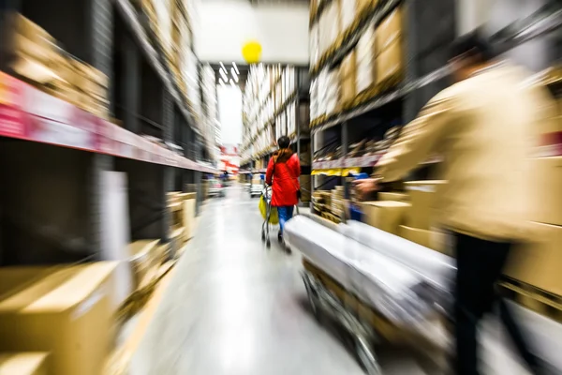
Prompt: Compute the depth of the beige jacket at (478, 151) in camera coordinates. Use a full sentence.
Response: Seen from the camera, the beige jacket at (478, 151) lies at a depth of 1.51 m.

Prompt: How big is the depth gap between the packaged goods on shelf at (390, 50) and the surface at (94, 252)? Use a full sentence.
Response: Relative to the surface at (94, 252), the packaged goods on shelf at (390, 50) is further back by 1.44 m.

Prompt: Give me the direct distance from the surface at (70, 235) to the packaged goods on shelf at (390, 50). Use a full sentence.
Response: distance from the surface at (70, 235) to the packaged goods on shelf at (390, 50) is roughly 3.03 m

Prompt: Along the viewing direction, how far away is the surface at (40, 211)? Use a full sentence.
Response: The z-distance from the camera to the surface at (40, 211) is 1.88 m.

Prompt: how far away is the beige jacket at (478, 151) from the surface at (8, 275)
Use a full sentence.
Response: The real-world distance between the surface at (8, 275) and the beige jacket at (478, 151) is approximately 2.30 m.

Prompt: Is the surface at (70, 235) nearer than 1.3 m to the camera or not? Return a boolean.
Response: false

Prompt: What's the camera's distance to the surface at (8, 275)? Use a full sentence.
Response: The z-distance from the camera to the surface at (8, 275) is 1.74 m.

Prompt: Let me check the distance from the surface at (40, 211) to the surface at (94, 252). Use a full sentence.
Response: The distance from the surface at (40, 211) to the surface at (94, 252) is 0.36 m.

